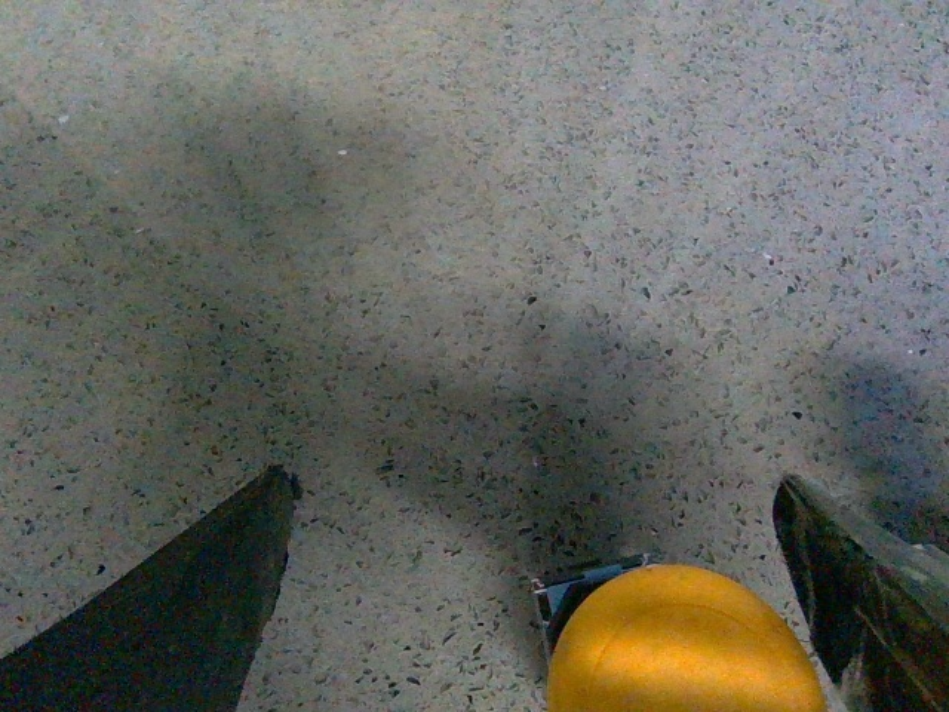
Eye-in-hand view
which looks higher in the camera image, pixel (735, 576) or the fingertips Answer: The fingertips.
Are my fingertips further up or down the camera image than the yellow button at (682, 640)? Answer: Up.
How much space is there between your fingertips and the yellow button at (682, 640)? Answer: 33 millimeters.
